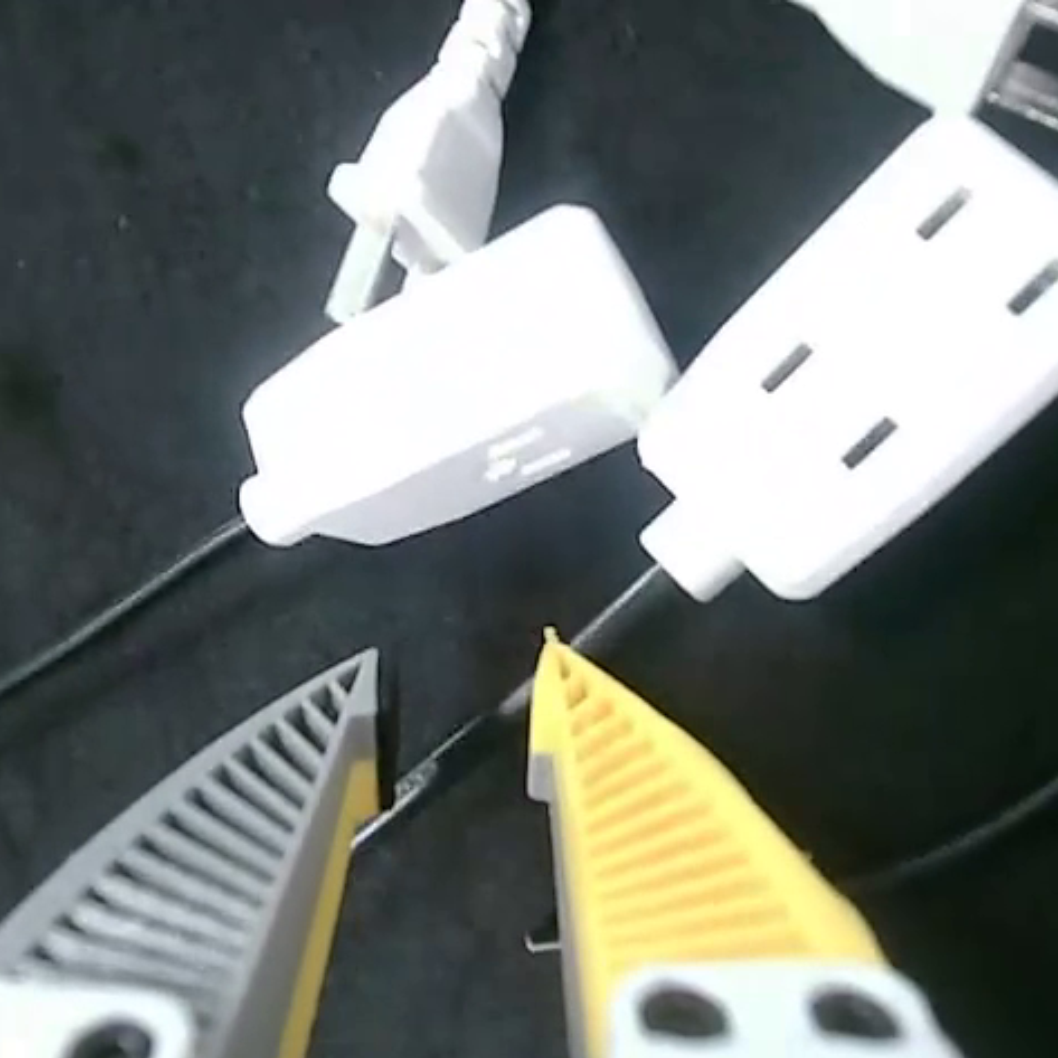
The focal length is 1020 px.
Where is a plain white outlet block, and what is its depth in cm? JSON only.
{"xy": [455, 412], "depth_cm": 11.7}
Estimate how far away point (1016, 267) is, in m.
0.10
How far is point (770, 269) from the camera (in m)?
0.13
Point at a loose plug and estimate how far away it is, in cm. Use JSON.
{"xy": [421, 166], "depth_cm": 12.9}
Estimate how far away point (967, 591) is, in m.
0.12
